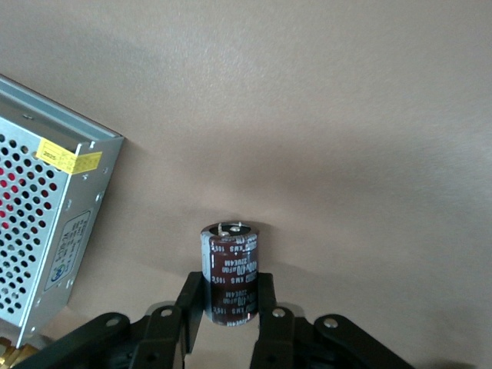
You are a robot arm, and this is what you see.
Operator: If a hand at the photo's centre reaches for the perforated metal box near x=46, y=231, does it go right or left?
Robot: Left
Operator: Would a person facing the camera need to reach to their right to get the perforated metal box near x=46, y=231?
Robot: Yes
